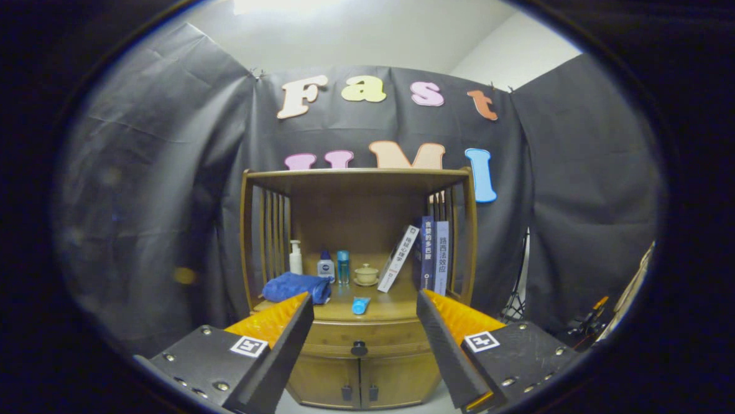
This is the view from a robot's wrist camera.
Prompt: How much farther into the scene does the slim blue bottle at (342, 266) lie than the blue cloth at (295, 287) in mm? Roughly is fine.
Response: about 191 mm

Prompt: Checking: how far is the white book at (398, 258) from the pale lidded cup at (366, 274) in mm? Roughly is fine.
Response: about 135 mm

Prompt: Which is closer: the pale lidded cup at (366, 274), the drawer at (360, 338)?
Response: the drawer

Prompt: I want to know how far the tabletop at (392, 308) is from the camera. Report lengths in mm. Roughly is fine.
Response: about 458 mm

Prompt: Measured from the camera, is the wooden roof at (360, 177) farther than the white book at (398, 258)?
Response: nope

Prompt: What is the direct line distance between the slim blue bottle at (342, 266) and the blue cloth at (295, 287) in mm? Roughly is fine.
Response: about 218 mm

Prompt: Figure out whether the small light-blue tube at (360, 305) or the white pump bottle at (296, 258) is nearer the camera.
Response: the small light-blue tube

Prompt: Tell me which of the surface at (328, 119) and the surface at (381, 175) is more distant from the lens.
Response: the surface at (328, 119)

